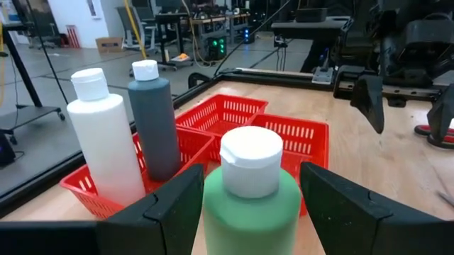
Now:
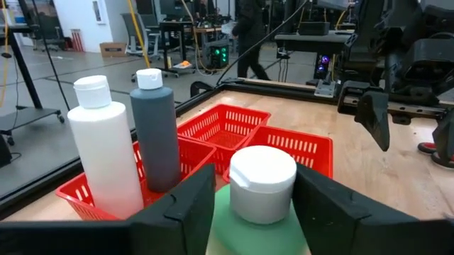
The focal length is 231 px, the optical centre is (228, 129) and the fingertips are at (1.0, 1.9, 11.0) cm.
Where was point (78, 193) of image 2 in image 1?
[81, 184]
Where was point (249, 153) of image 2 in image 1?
[239, 132]
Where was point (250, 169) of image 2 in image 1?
[239, 147]
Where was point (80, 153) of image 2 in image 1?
[81, 145]
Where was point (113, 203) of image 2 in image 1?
[116, 192]
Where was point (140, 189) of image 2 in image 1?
[141, 179]
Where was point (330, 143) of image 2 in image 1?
[327, 128]
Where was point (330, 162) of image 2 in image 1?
[326, 147]
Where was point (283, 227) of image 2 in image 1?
[273, 200]
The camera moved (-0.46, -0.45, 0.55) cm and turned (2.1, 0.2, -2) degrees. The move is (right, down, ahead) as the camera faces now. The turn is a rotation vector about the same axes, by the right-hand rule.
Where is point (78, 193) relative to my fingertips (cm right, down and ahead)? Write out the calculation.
Same point in image 1: (81, 184)
Lens distortion: small
Without the rotation = (81, 184) rotated by (-2.1, -0.2, 2) degrees = (77, 188)
Shift in y = 188 - 193 = -5 px, too small to triangulate
Depth by eye: about 24.5 cm
Right of the camera: about -16.2 cm
Down from the camera: about 6.9 cm
Offset = (right, down, depth) - fingertips = (-16.2, 6.9, 24.5) - (1.0, 1.9, 11.0) = (-17.2, 5.0, 13.5) cm
Between the fingers? no
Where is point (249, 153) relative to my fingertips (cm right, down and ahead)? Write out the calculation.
Same point in image 1: (239, 132)
Lens distortion: small
Without the rotation = (239, 132) rotated by (-2.1, -0.2, 2) degrees = (238, 141)
Shift in y = 141 - 153 = -12 px
Pixels from centre = 141 - 129 = 12 px
Depth = (focal length * move down - pixels from centre * move ahead) / shift = (231 * (-0.45) - 12 * 0.55) / (-12) = (-103.95 - 6.6) / (-12) = -110.55 / (-12) = 9.2 cm
Right of the camera = (x - centre x) * depth / focal length = (249 - 228) * 9.2 / 231 = 0.8 cm
Down from the camera = (y - centre y) * depth / focal length = (153 - 129) * 9.2 / 231 = 1.0 cm
Offset = (right, down, depth) - fingertips = (0.8, 1.0, 9.2) - (1.0, 1.9, 11.0) = (-0.2, -0.9, -1.8) cm
Between the fingers? maybe
